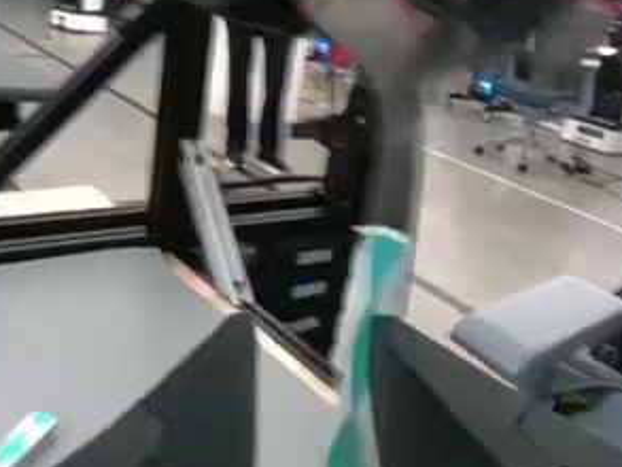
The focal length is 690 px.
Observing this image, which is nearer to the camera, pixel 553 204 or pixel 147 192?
pixel 147 192

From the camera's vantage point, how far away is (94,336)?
46.7 cm

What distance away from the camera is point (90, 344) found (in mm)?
458

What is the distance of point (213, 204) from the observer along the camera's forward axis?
593 mm

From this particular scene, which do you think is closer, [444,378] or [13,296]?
[444,378]

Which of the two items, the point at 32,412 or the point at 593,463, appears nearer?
the point at 593,463

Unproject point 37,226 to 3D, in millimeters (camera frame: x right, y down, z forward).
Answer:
(-243, -7, 589)

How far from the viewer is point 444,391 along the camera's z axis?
3.13 inches

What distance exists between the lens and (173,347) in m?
0.478

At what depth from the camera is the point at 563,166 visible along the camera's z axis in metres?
4.658

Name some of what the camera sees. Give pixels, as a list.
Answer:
- held spoon [351,389]

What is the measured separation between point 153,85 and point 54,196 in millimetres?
189

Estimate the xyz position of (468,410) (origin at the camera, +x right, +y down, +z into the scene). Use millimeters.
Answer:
(16, 19, 75)

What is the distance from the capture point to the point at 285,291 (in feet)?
2.389

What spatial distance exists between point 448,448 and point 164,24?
0.518 meters

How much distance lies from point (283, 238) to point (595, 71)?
463.4 cm

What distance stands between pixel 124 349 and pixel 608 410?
53.6 cm

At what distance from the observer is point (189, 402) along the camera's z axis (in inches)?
2.89
